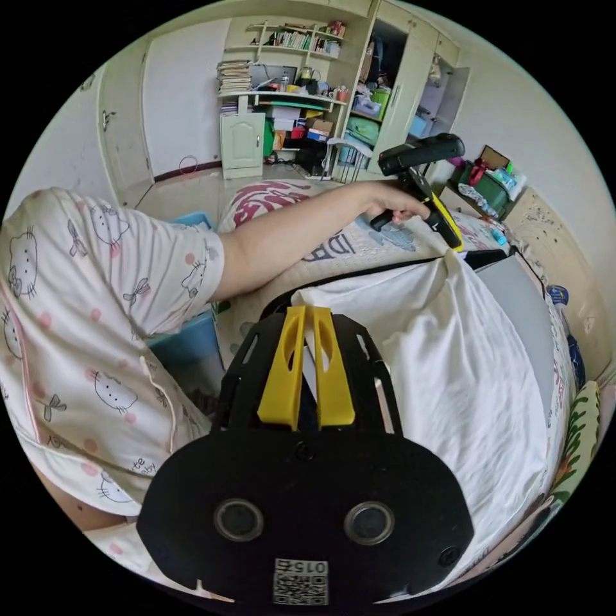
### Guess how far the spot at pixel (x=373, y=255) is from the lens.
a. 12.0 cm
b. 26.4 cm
b.

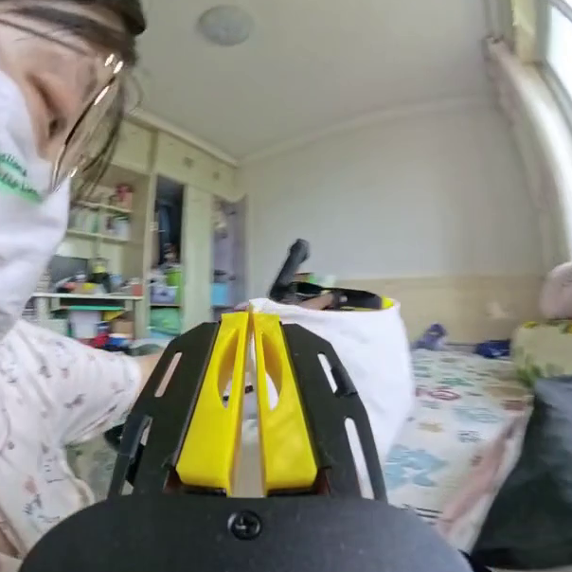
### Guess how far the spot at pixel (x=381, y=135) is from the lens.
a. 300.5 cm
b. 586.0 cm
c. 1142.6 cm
a.

